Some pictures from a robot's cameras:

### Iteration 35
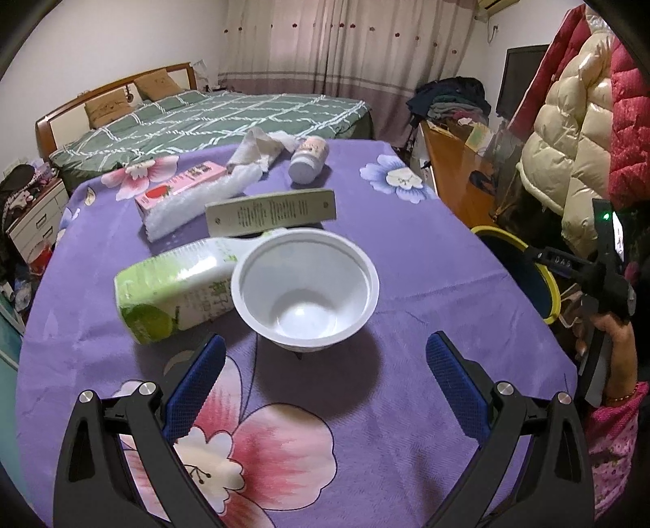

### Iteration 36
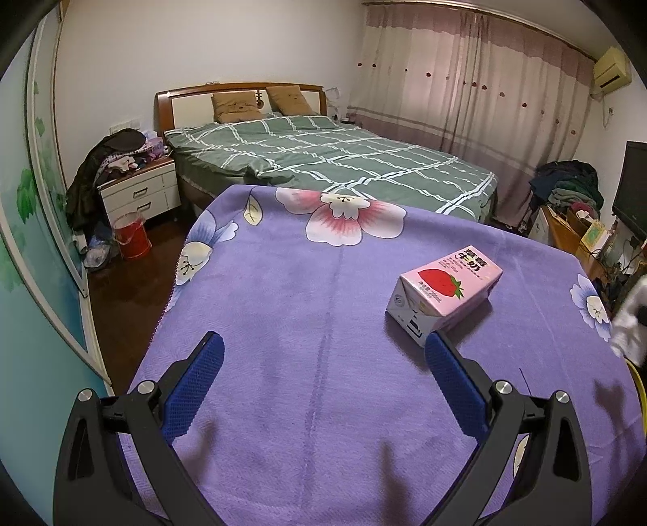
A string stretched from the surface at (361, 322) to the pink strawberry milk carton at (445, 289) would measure 72 millimetres.
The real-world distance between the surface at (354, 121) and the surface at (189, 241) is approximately 3428 millimetres.
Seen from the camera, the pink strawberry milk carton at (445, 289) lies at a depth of 173 millimetres.
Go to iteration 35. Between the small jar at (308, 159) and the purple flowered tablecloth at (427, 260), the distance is 209 millimetres.
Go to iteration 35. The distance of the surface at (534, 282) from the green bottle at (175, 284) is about 595 millimetres.
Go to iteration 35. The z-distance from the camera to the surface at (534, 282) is 386 millimetres.
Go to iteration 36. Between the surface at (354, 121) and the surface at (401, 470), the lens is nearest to the surface at (401, 470).
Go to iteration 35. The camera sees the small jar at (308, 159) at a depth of 328 millimetres.
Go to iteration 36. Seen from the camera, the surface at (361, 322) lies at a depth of 196 millimetres.
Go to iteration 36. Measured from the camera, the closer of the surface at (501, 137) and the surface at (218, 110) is the surface at (218, 110).
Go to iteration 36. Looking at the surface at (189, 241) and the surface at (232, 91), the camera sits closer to the surface at (189, 241).
